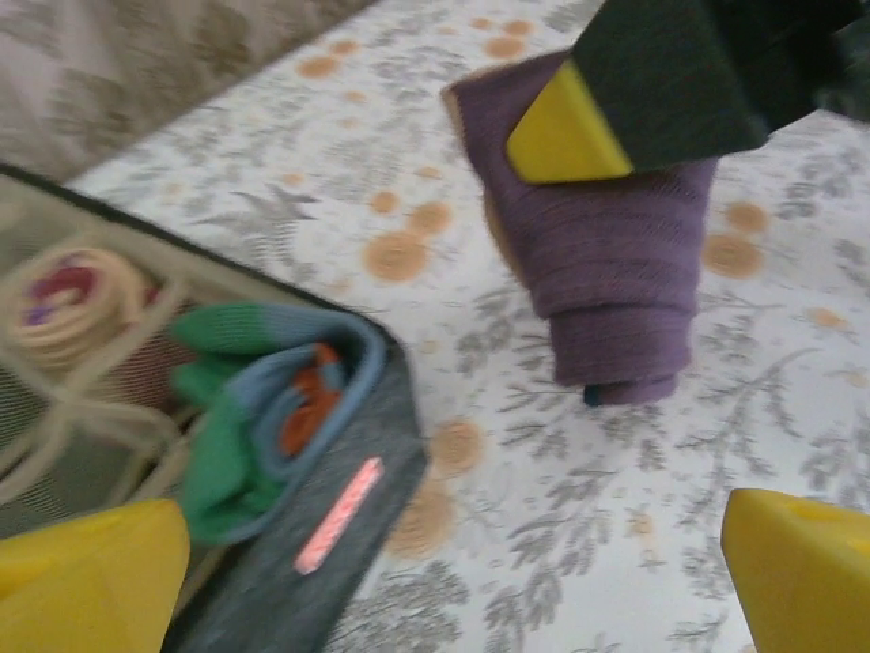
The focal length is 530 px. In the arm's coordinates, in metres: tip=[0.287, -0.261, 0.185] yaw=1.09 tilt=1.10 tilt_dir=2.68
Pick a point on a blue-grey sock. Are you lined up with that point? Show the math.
Blue-grey sock: at (272, 408)
Spot straight below the gripper: (472, 643)
Offset right in the image ≈ -0.068 m
Offset up in the image ≈ 0.065 m
Image right, in the arm's axes = (cos(yaw), sin(yaw)) = (cos(1.09), sin(1.09)) = (0.462, 0.887)
Image up, in the arm's axes = (-sin(yaw), cos(yaw)) = (-0.887, 0.462)
Move = offset right × image right + offset up × image up = -0.068 × (0.462, 0.887) + 0.065 × (-0.887, 0.462) = (-0.089, -0.030) m
Target = tip + move = (0.287, -0.261) + (-0.089, -0.030) = (0.198, -0.291) m
Length of the move = √((-0.089)² + (-0.030)²) = 0.094 m
Lined up (within 0.02 m)? 0.094 ≥ 0.02, so no
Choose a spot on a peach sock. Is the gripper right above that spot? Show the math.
Peach sock: at (70, 304)
Spot straight below the gripper: (472, 643)
Offset right in the image ≈ -0.167 m
Offset up in the image ≈ 0.119 m
Image right, in the arm's axes = (cos(yaw), sin(yaw)) = (cos(1.09), sin(1.09)) = (0.462, 0.887)
Image up, in the arm's axes = (-sin(yaw), cos(yaw)) = (-0.887, 0.462)
Move = offset right × image right + offset up × image up = -0.167 × (0.462, 0.887) + 0.119 × (-0.887, 0.462) = (-0.183, -0.093) m
Target = tip + move = (0.287, -0.261) + (-0.183, -0.093) = (0.104, -0.354) m
Length of the move = √((-0.183)² + (-0.093)²) = 0.205 m
Lined up (within 0.02 m)? 0.205 ≥ 0.02, so no
